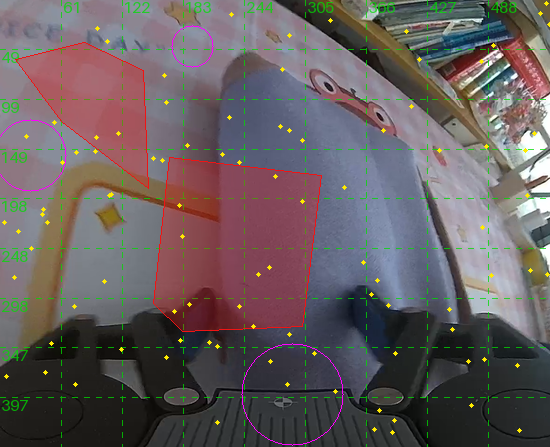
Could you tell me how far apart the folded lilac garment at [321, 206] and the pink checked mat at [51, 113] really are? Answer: 6.0 in
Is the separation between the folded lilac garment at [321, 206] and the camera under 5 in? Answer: no
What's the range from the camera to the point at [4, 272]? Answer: 4.5 in
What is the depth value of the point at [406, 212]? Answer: 8.1 in
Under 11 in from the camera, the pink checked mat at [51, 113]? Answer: yes
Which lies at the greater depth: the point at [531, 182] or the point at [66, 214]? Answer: the point at [531, 182]
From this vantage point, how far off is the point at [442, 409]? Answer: 2.1 in
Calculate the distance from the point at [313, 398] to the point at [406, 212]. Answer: 6.5 in
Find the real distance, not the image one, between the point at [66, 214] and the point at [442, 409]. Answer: 6.4 in
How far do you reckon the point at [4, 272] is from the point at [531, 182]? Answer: 29.2 in
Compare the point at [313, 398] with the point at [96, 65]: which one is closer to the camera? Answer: the point at [313, 398]
